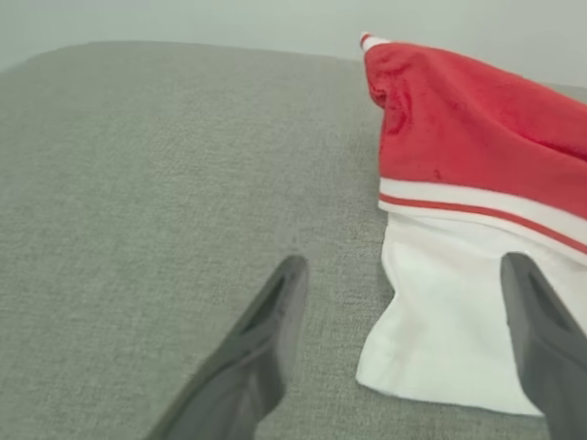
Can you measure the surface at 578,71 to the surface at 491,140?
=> 47.4 centimeters.
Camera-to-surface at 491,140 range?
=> 19.8 centimeters.
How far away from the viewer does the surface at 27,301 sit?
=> 21.4 centimeters.
